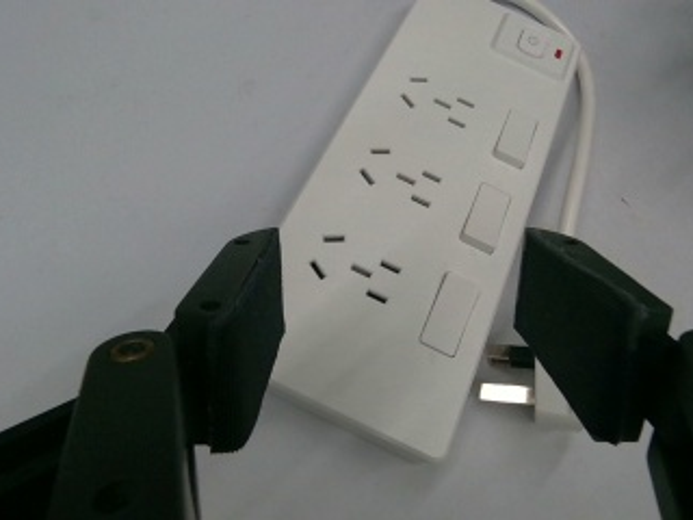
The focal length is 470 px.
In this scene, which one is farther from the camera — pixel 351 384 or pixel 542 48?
pixel 542 48

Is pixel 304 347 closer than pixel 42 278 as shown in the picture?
Yes

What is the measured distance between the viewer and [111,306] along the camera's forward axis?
18.0 centimetres

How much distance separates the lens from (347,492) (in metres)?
0.17

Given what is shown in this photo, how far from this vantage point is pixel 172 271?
0.19 metres

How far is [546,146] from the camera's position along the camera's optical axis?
0.20m

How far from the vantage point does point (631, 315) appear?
0.07 m

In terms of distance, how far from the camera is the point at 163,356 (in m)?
0.07

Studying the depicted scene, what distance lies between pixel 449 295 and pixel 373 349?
0.04 metres

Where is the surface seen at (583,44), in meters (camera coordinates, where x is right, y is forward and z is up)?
(0.139, 0.267, 0.126)

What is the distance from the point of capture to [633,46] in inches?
10.73

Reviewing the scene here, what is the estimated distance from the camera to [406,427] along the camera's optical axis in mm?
153

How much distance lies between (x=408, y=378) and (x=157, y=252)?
0.11 metres

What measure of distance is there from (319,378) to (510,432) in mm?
83

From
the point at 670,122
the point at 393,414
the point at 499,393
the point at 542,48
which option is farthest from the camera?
the point at 670,122

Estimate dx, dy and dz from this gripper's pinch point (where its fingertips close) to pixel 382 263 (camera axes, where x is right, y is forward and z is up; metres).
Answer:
(-0.002, 0.062, 0.001)

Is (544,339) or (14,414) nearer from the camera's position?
(544,339)

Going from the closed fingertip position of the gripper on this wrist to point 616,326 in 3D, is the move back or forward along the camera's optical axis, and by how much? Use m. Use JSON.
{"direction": "back", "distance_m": 0.036}

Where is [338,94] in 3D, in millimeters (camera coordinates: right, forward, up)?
(-3, 230, 81)

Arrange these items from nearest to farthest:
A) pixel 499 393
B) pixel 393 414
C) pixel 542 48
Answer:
pixel 393 414, pixel 499 393, pixel 542 48

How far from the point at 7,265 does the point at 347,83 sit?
0.16 m

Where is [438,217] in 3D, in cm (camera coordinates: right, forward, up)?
(3.6, 18.2, 1.6)

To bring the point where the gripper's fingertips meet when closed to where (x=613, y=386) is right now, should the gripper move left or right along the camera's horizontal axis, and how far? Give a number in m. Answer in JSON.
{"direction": "right", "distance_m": 0.029}

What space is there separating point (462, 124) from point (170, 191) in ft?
0.42

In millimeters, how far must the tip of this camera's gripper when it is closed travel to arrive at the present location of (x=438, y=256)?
68

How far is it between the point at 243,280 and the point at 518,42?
202 mm

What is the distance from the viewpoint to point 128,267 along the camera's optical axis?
186 mm
